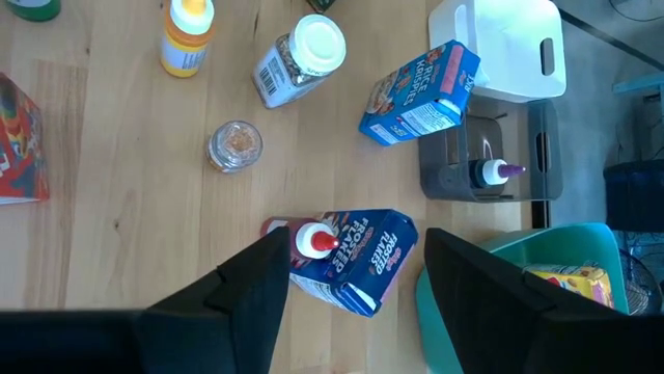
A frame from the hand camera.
Operator: How far forward is the red-capped bottle at (x=313, y=241), measured from the fingertips along where the gripper points? Tell me briefly.
Robot: 5.1 inches or so.
Operator: Figure out the three-component gripper-frame offset to the teal bin at (x=438, y=335). Tell me briefly.
Robot: The move is 4.4 inches right, 9.5 inches down and 8.1 inches forward.
Operator: How far forward of the tool tip is the brown bin at (x=457, y=167), along the tool axis? Tell me briefly.
Robot: 10.9 inches forward.
Operator: Is the separation between the purple-tipped bottle at (x=493, y=171) and the tool tip below 20 inches?
Robot: yes
Operator: Is the brown bin at (x=457, y=167) sitting left or right of the fingertips? Tell me briefly.
Robot: My answer: right.
Operator: Lateral shift needed to align the end effector with the red-capped bottle at (x=313, y=241)? Tell me briefly.
Robot: I'd say 0.9 inches left.
